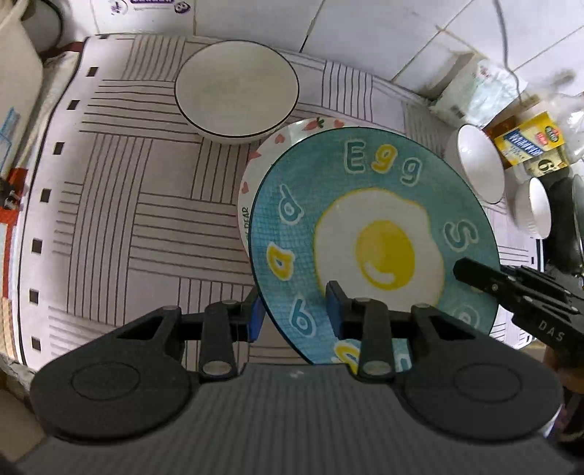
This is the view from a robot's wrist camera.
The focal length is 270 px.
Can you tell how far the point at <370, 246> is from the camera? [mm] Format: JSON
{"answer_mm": 222}
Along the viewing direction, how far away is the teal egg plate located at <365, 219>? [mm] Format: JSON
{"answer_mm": 225}
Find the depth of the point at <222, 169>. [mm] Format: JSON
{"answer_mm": 259}
